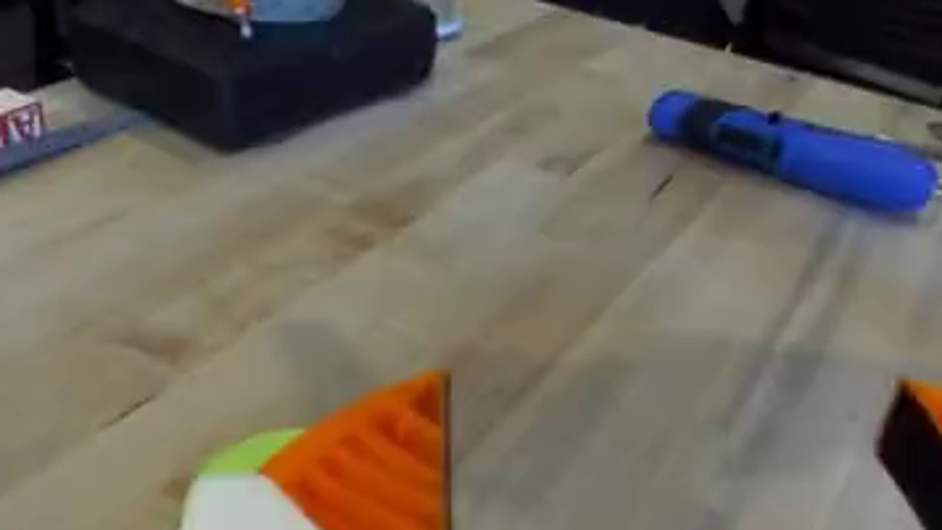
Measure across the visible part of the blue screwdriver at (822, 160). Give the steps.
Actual size ≈ 20.1 cm
Edges: (650, 119), (932, 187)
Apparent size = sqrt((932 - 650)^2 + (187 - 119)^2) = 290 px
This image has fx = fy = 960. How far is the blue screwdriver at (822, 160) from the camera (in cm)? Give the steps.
Depth = focal length * actual size / apparent size = 960 * 20.1 / 290 = 66.5 cm
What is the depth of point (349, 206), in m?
0.60
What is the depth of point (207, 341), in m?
0.47
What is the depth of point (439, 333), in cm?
49.9
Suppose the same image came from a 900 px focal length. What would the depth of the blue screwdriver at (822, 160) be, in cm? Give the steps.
Depth = focal length * actual size / apparent size = 900 * 20.1 / 290 = 62.4 cm
